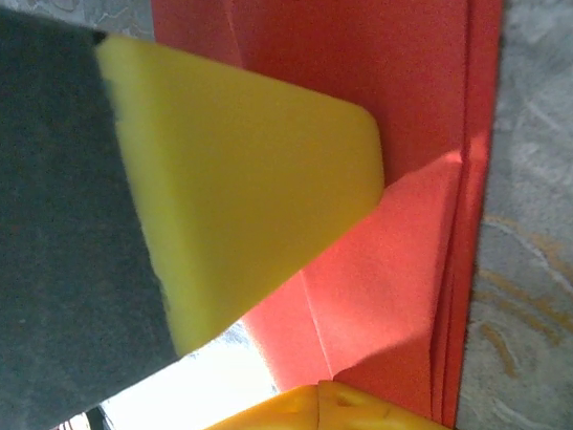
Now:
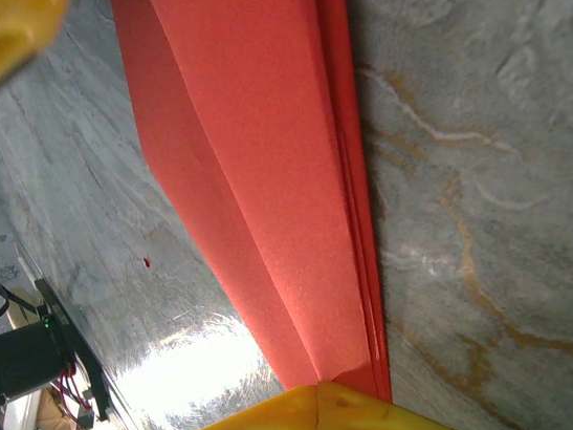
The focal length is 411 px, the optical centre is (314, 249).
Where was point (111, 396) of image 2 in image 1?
out of view
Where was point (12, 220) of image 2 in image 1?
hidden
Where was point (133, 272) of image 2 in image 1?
hidden
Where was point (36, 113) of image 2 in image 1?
hidden
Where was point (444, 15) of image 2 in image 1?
out of view
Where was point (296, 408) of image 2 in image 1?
on the gripper
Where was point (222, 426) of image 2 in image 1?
on the gripper
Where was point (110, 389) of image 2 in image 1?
out of view
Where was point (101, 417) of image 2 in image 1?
out of view
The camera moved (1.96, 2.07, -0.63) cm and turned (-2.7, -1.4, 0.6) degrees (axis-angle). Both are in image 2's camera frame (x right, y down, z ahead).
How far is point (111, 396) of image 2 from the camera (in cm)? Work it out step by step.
Match in image 1: out of view, so can't triangulate
Depth ≈ 34.6 cm
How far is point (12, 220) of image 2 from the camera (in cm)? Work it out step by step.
Match in image 1: hidden, so can't triangulate
Depth ≈ 56.4 cm
